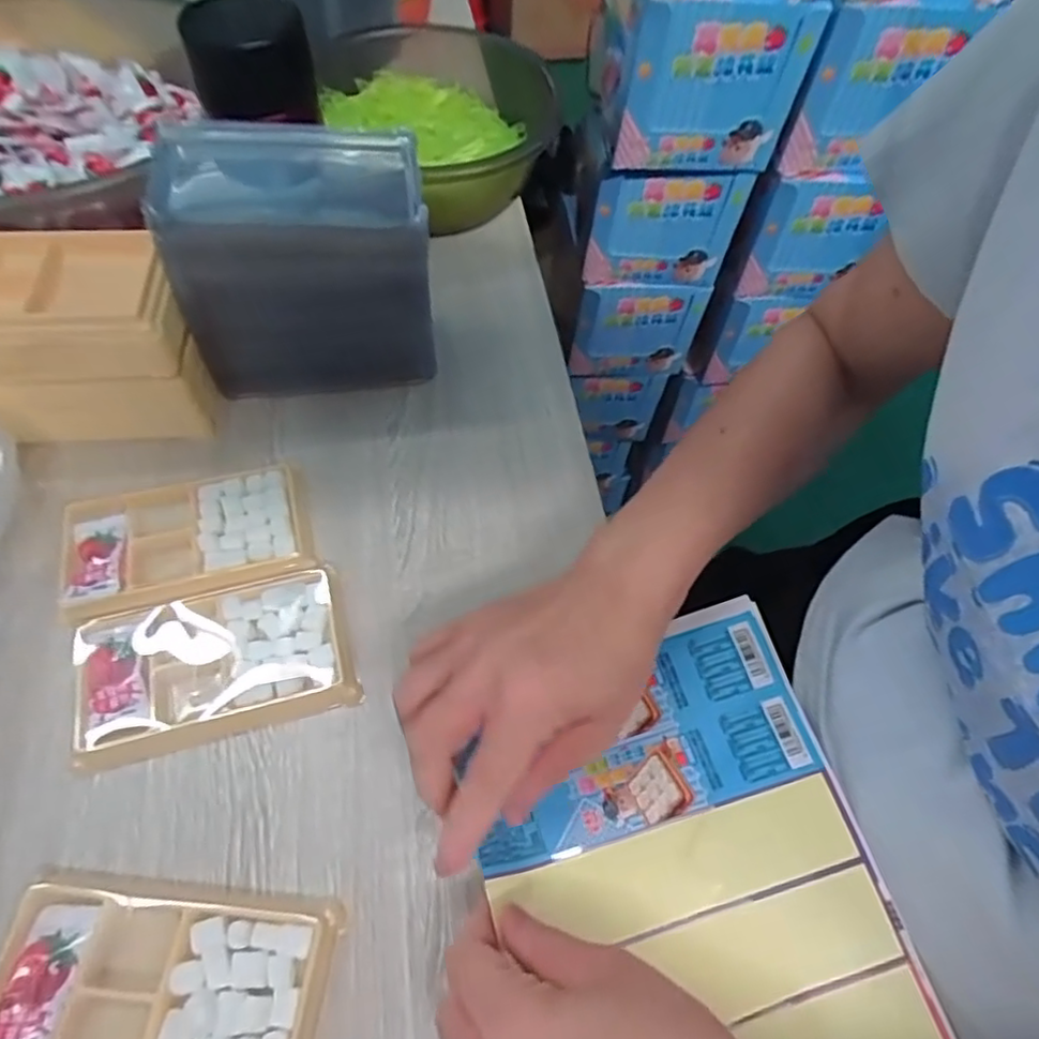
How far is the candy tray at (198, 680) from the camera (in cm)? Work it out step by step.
Edge pixels: (75, 700), (347, 635)
Physical size ≈ 14.6 cm
Size in the image = √((347 - 75)² + (700 - 635)²) = 280 px
Focal length ≈ 670 px
Depth = focal length · physical size / size in the image = 670 · 14.6 / 280 = 34.9 cm
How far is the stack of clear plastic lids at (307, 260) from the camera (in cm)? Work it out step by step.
Edge pixels: (146, 222), (428, 222)
Physical size ≈ 17.3 cm
Size in the image = 428 - 146 = 282 px
Depth = focal length · physical size / size in the image = 670 · 17.3 / 282 = 41.1 cm
